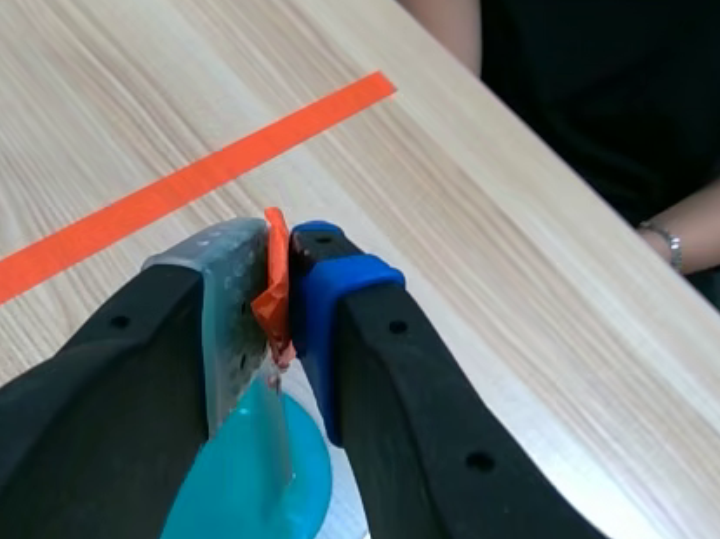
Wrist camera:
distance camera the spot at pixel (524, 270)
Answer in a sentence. The range from the camera to the spot at pixel (524, 270) is 41 centimeters.
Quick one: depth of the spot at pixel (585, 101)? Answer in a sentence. From the lens, the spot at pixel (585, 101) is about 59 centimeters away.
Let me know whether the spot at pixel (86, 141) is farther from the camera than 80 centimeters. no
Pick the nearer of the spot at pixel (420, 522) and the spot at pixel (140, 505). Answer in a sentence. Comparing how far the spot at pixel (420, 522) and the spot at pixel (140, 505) are from the camera, the nearer is the spot at pixel (420, 522).
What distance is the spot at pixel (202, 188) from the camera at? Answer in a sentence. The depth at the spot at pixel (202, 188) is 37 centimeters.
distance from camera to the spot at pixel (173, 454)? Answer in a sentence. The depth at the spot at pixel (173, 454) is 10 centimeters.
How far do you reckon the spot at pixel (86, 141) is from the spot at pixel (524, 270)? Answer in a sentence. A straight line from the spot at pixel (86, 141) to the spot at pixel (524, 270) would be 26 centimeters long.
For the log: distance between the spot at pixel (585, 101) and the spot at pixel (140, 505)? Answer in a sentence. The 3D distance between the spot at pixel (585, 101) and the spot at pixel (140, 505) comes to 57 centimeters.
